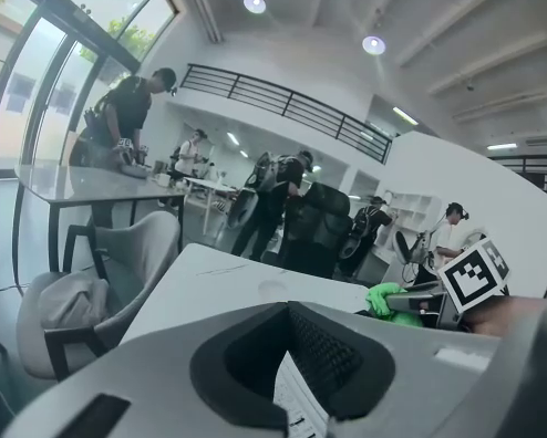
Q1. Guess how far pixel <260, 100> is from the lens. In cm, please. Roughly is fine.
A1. 368 cm

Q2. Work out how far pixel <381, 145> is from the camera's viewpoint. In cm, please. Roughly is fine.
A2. 382 cm

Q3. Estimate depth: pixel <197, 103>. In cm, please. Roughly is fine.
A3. 359 cm

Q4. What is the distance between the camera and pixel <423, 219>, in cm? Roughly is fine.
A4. 209 cm

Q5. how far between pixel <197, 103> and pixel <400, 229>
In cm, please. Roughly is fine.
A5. 537 cm

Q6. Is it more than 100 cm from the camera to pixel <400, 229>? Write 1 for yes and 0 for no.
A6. 1

